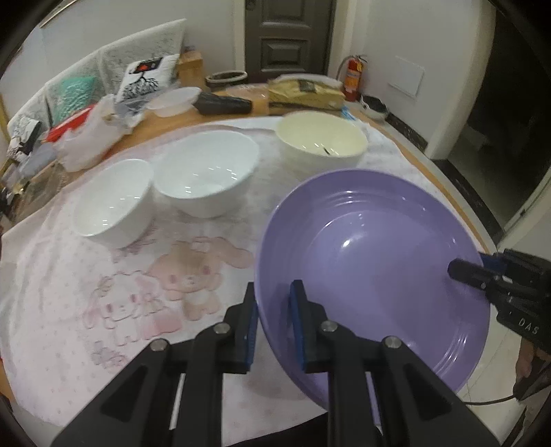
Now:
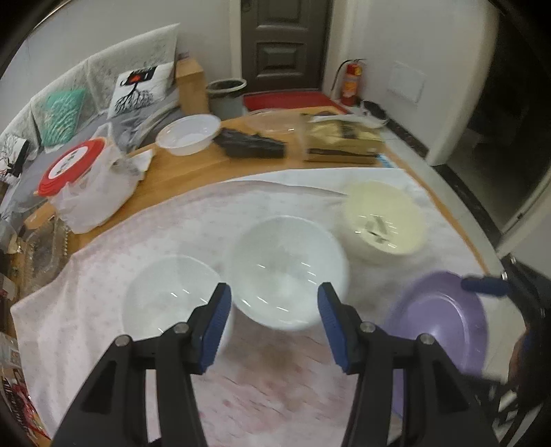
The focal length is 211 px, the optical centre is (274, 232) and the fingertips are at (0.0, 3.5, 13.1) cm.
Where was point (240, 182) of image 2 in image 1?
[204, 126]
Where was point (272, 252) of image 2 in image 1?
[206, 162]
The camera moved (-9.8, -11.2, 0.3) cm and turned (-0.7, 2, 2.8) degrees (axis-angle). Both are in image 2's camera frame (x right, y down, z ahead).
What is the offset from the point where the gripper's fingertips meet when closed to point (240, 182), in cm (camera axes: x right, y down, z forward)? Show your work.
In image 1: (204, 126)
Lens distortion: too large to triangulate
Depth ≈ 32.9 cm
Right of the camera ≈ -5.4 cm
Down from the camera ≈ -8.0 cm
Offset = (right, down, depth) - fingertips = (-5.4, -8.0, 32.9) - (0.0, 3.5, 13.1) = (-5.4, -11.5, 19.8) cm
Between the fingers? no
